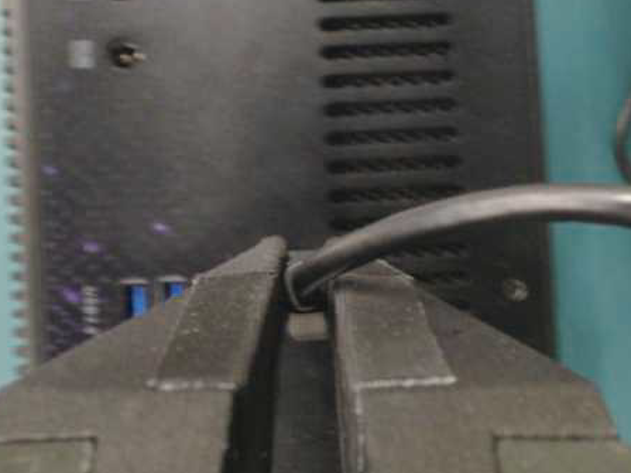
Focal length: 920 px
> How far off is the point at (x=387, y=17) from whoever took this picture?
Approximately 20.0cm.
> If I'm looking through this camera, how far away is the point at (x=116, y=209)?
Approximately 19.4cm.
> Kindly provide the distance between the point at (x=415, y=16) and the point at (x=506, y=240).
Approximately 5.2cm.
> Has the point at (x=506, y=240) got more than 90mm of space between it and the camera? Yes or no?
Yes.
